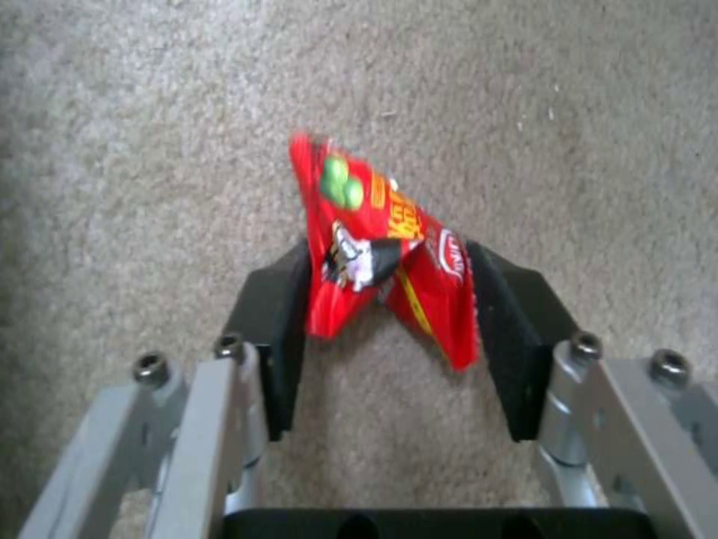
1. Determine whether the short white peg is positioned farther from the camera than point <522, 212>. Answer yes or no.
I can't spot any short white peg.
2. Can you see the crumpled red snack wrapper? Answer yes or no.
Yes.
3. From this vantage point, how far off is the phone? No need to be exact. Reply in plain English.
I can't tell, because I don't see any phone.
